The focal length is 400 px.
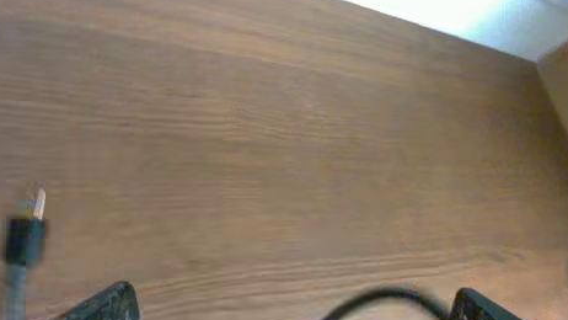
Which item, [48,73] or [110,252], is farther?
[48,73]

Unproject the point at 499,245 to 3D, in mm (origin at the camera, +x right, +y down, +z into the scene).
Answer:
(310, 123, 555)

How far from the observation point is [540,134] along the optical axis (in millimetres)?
774

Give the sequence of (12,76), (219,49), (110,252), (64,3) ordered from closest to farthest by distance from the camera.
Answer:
1. (110,252)
2. (12,76)
3. (64,3)
4. (219,49)

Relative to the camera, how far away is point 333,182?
451 millimetres

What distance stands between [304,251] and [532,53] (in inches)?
31.82

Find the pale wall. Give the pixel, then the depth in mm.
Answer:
(523, 22), 768 mm

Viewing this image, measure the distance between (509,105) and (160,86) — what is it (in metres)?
0.671

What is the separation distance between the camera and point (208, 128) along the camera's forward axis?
1.309ft

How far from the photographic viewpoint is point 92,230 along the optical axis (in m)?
0.310

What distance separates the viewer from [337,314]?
380mm

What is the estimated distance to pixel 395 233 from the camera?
18.26 inches

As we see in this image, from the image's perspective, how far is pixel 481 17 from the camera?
726mm

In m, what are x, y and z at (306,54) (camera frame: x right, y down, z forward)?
(0.030, -0.136, 0.520)

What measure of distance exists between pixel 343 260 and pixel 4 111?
326 mm

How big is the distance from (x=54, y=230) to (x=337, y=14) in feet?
1.539

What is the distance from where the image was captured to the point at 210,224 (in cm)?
35.8

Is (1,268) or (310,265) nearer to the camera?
(1,268)
